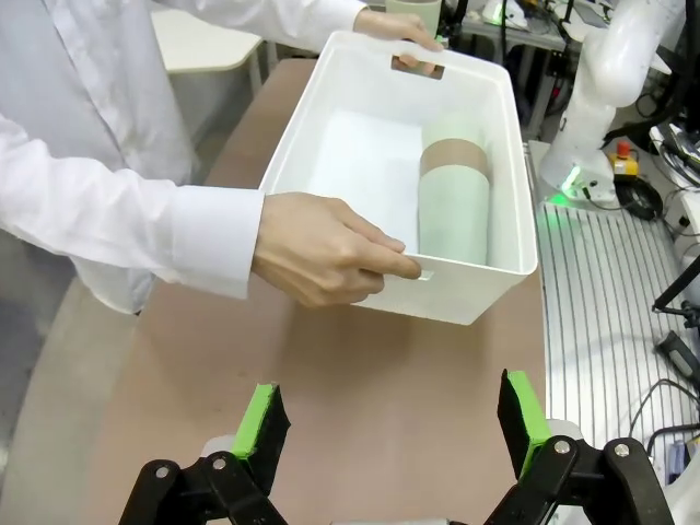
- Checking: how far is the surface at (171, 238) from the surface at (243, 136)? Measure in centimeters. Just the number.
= 55.9
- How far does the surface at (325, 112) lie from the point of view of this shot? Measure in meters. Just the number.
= 0.528
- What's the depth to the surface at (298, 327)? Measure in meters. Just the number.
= 0.539
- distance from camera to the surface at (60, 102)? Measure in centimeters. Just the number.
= 37.7
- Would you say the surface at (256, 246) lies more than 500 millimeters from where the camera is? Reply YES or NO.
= NO.
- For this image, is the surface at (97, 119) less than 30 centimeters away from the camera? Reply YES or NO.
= NO.
